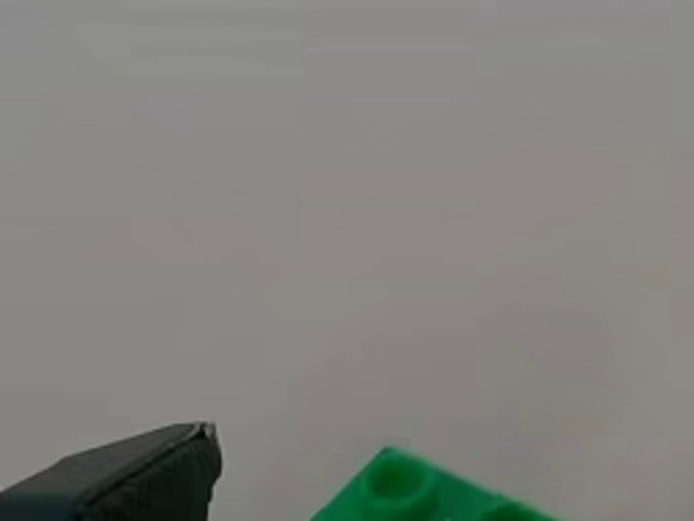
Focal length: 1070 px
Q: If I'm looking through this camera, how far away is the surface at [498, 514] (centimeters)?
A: Measured from the camera, the surface at [498, 514] is 12.7 centimetres away.
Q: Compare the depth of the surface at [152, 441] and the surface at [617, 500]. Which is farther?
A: Given the surface at [152, 441] and the surface at [617, 500], the farther one from the lens is the surface at [617, 500].
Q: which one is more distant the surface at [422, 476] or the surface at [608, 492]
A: Ranking the surface at [422, 476] and the surface at [608, 492] by depth, the farther comes out as the surface at [608, 492].
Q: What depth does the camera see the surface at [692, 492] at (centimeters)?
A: The image puts the surface at [692, 492] at a depth of 16.8 centimetres.
